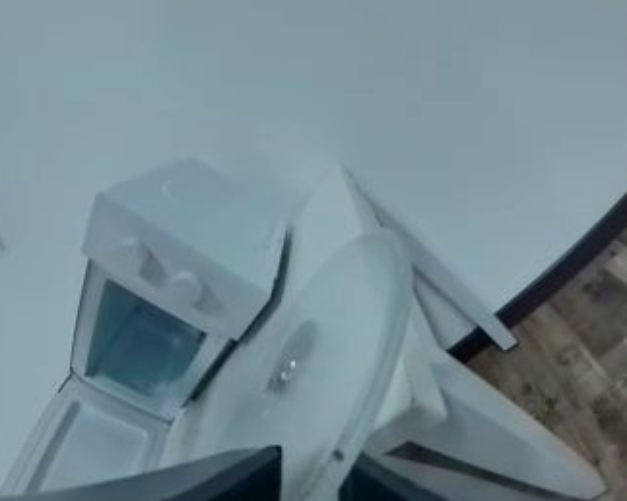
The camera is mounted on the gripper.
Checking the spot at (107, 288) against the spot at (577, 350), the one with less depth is the spot at (107, 288).
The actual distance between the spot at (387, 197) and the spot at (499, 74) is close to 37.5 centimetres.
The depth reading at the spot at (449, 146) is 62.2 centimetres.
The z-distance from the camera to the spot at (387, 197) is 67.4 centimetres.
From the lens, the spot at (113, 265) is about 32.7 centimetres away.
